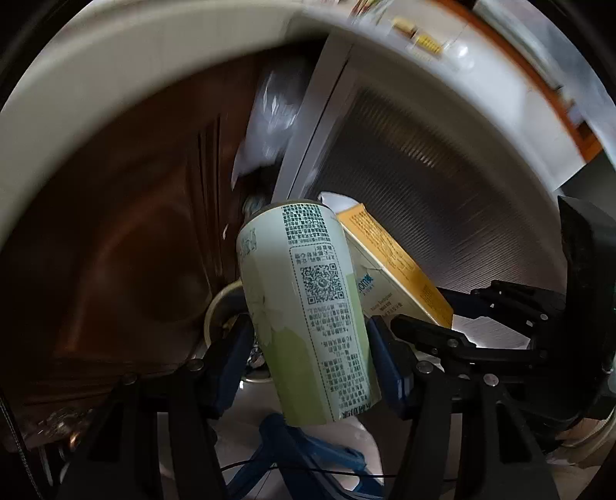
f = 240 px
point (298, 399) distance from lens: 9 cm
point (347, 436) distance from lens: 64 cm
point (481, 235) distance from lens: 21 cm
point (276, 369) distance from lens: 9 cm
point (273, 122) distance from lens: 18 cm
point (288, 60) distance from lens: 14 cm
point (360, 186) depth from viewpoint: 24 cm
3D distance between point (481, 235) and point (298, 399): 24 cm
